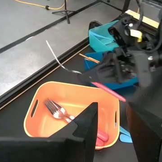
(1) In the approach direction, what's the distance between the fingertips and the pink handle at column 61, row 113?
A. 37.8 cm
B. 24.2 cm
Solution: B
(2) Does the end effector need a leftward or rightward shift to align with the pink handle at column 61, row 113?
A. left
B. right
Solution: A
